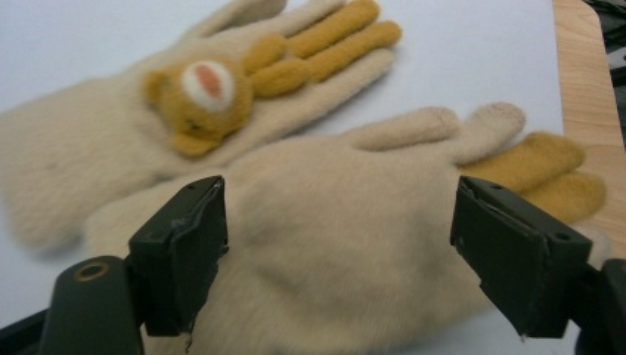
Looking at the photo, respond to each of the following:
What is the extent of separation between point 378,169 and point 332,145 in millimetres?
19

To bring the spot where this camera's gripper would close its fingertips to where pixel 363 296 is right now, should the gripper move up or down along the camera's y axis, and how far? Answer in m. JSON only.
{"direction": "down", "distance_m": 0.030}

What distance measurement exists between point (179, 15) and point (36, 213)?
144 millimetres

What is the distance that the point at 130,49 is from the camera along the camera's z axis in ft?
0.603

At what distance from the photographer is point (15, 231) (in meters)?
0.113

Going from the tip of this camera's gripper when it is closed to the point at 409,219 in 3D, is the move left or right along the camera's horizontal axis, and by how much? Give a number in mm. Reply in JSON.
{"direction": "right", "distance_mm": 24}

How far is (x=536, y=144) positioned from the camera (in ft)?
0.458

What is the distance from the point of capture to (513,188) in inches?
4.75

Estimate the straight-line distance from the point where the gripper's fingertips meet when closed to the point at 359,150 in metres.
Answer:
0.020

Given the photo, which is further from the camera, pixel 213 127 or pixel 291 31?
pixel 291 31

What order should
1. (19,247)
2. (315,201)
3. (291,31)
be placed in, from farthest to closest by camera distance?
(291,31) > (19,247) > (315,201)

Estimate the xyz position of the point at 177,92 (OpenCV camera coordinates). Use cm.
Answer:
(-5.4, -3.4, 12.7)

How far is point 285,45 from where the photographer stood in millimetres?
160

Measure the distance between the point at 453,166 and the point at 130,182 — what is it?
0.411 feet

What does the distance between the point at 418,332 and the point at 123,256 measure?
9.7cm

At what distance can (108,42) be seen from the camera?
187 millimetres

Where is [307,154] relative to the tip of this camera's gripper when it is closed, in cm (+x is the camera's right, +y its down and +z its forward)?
(-1.0, -1.5, 0.4)

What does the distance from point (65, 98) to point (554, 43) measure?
0.265 m

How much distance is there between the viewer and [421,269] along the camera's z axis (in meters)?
0.104

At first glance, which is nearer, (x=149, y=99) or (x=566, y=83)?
(x=149, y=99)

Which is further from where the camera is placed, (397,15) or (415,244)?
(397,15)

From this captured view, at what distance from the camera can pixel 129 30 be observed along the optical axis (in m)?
0.192

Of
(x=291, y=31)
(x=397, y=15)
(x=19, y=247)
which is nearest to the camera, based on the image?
(x=19, y=247)

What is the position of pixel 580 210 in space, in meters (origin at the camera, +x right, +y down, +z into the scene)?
(0.112, 0.014, 0.132)

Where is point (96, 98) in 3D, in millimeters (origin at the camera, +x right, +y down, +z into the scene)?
(-94, -34, 138)

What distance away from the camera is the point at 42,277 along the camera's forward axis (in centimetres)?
12.2
